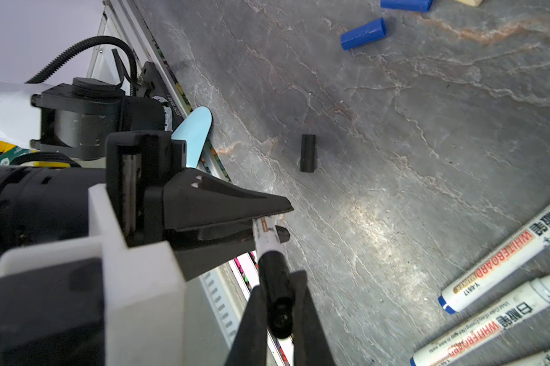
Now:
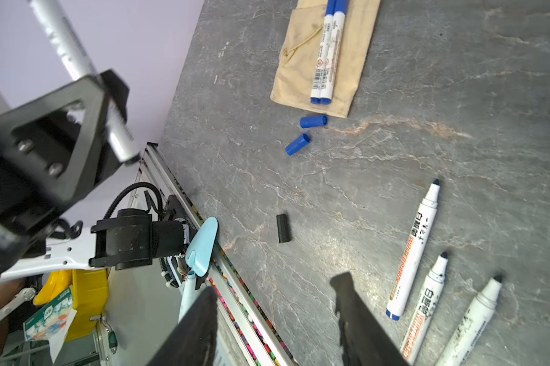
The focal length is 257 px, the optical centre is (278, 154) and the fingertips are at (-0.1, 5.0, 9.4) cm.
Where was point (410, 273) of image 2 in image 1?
[503, 274]
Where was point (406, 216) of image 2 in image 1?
[522, 197]
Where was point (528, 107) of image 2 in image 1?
out of view
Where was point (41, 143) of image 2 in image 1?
out of view
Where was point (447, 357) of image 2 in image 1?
out of view
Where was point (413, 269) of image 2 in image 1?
[510, 270]
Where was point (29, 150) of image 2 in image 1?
out of view
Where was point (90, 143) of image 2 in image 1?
out of view
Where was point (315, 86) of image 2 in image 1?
out of view
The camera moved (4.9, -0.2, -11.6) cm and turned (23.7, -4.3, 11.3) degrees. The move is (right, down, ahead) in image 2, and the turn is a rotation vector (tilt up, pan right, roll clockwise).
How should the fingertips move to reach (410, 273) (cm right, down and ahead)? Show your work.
Same point in image 1: (503, 274)
Lens distortion: small
Without the rotation = (503, 274) rotated by (-23.7, 4.3, -11.3) degrees = (666, 387)
Shift in x = 666 - 410 = 256 px
Pixels from centre = 666 - 278 = 388 px
Depth = (focal length * move right - pixels from centre * move ahead) / shift = (257 * 4.9 - 388 * (-11.6)) / 256 = (1259.3 - (-4500.8)) / 256 = 5760.1 / 256 = 22.5 cm
Right of the camera: about 11.6 cm
Down from the camera: about 9.8 cm
Offset = (right, down, depth) - fingertips = (11.6, 9.8, 22.5) - (-0.1, 5.0, 9.4) = (11.7, 4.8, 13.1) cm
Between the fingers? no
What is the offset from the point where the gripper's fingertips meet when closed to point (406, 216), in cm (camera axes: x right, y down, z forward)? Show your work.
Same point in image 1: (522, 197)
Lens distortion: small
Without the rotation = (522, 197) rotated by (-23.7, 4.3, -11.3) degrees = (616, 263)
Shift in x = 616 - 406 = 210 px
Pixels from centre = 616 - 278 = 338 px
Depth = (focal length * move right - pixels from centre * move ahead) / shift = (257 * 4.9 - 338 * (-11.6)) / 210 = (1259.3 - (-3920.8)) / 210 = 5180.1 / 210 = 24.7 cm
Right of the camera: about 12.3 cm
Down from the camera: about 5.6 cm
Offset = (right, down, depth) - fingertips = (12.3, 5.6, 24.7) - (-0.1, 5.0, 9.4) = (12.4, 0.6, 15.3) cm
Between the fingers? no
